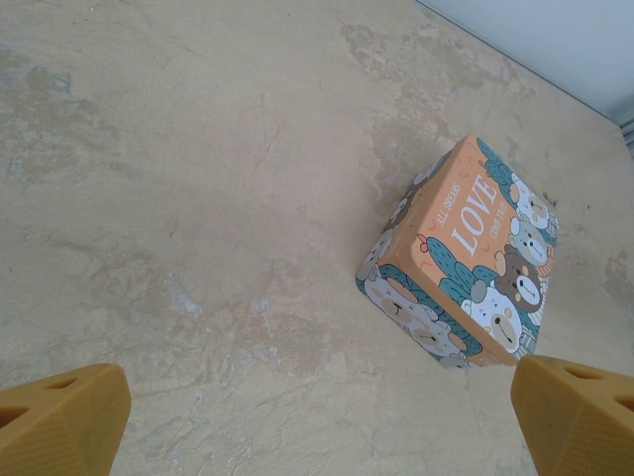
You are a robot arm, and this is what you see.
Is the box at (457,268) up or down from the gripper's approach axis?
It's down in the gripper's frame.
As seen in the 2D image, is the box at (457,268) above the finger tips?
Yes.
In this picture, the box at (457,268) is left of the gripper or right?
My answer: right.
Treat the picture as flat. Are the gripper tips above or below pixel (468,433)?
In the picture, the gripper tips are above pixel (468,433).
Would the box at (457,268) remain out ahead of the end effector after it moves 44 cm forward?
No
